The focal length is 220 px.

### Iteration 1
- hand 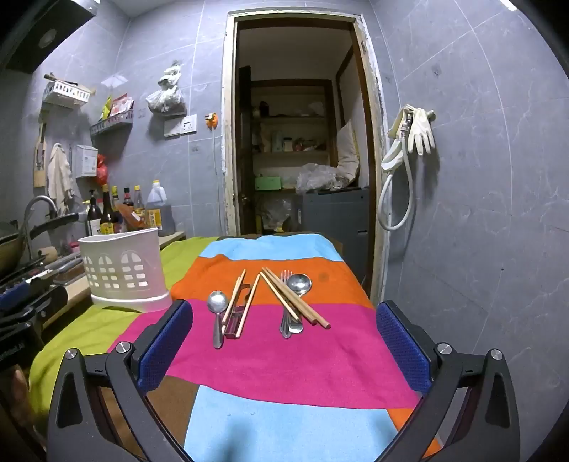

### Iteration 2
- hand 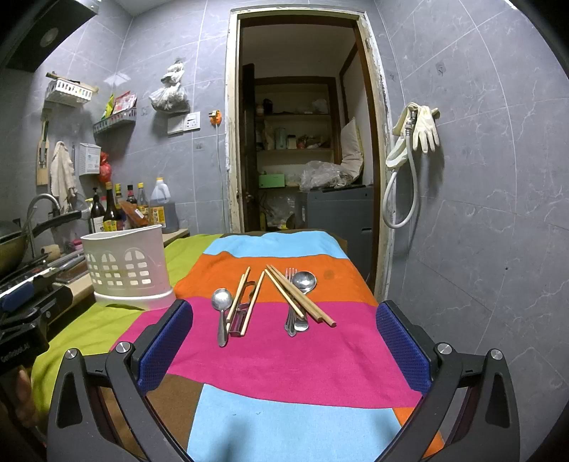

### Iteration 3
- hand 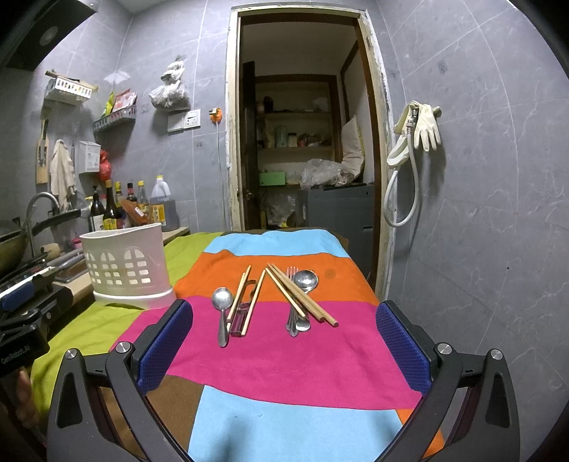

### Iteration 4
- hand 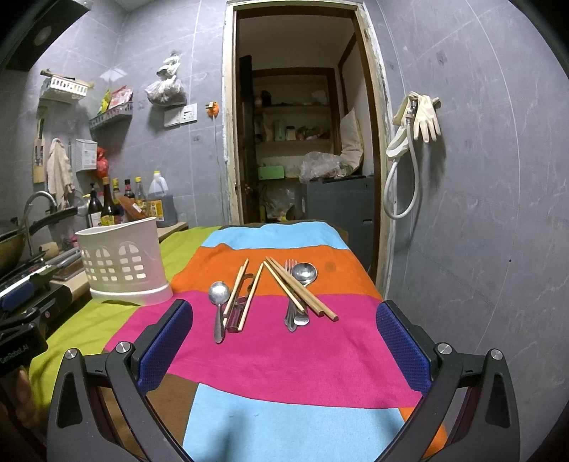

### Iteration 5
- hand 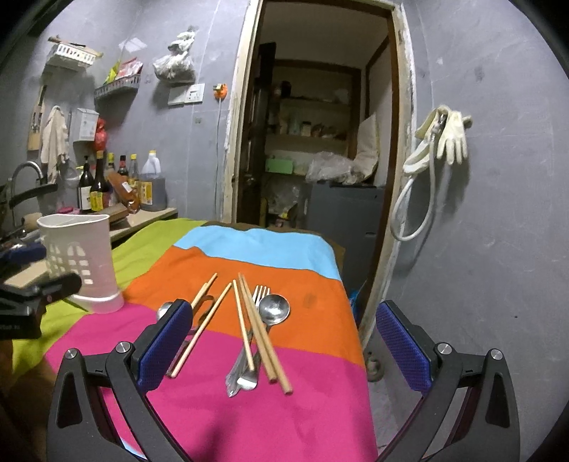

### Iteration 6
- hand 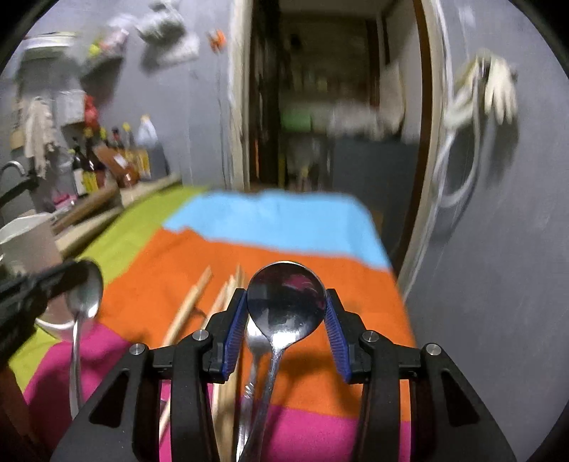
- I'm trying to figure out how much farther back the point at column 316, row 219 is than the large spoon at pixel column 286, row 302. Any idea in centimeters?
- about 25.0 centimeters
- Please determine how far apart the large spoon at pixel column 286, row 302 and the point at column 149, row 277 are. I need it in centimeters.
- about 21.6 centimeters
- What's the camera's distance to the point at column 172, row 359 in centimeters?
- about 6.6 centimeters
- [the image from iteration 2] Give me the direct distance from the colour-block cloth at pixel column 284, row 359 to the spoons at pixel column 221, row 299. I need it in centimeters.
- about 15.2 centimeters
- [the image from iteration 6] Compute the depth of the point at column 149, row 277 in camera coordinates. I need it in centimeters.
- about 23.5 centimeters
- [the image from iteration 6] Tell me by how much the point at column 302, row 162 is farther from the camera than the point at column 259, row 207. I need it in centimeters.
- about 148.2 centimeters
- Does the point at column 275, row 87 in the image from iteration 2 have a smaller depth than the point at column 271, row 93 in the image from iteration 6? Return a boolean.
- false
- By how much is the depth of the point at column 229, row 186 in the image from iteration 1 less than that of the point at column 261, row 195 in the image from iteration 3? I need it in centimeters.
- 120.3 centimeters
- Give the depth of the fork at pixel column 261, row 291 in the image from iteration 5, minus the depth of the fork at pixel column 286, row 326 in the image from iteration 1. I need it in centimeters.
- 6.1 centimeters
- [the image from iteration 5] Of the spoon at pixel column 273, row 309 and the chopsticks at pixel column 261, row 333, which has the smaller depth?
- the chopsticks
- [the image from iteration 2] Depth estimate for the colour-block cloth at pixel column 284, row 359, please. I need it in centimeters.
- about 20.3 centimeters
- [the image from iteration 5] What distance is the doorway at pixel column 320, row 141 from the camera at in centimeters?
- about 195.7 centimeters
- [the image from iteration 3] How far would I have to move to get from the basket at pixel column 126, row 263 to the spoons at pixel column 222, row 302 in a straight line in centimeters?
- about 16.4 centimeters
